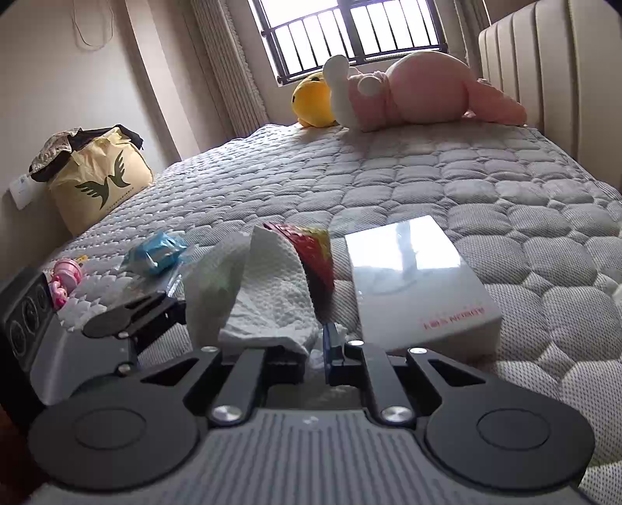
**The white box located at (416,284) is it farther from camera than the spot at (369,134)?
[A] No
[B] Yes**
[A]

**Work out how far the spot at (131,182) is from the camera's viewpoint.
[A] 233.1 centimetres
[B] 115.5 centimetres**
[B]

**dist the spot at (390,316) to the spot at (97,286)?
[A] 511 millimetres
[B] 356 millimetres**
[A]

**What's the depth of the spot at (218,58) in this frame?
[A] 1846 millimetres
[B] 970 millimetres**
[A]

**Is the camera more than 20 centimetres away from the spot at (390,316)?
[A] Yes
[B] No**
[B]

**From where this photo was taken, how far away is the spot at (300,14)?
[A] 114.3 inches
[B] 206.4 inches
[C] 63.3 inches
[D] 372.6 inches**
[C]

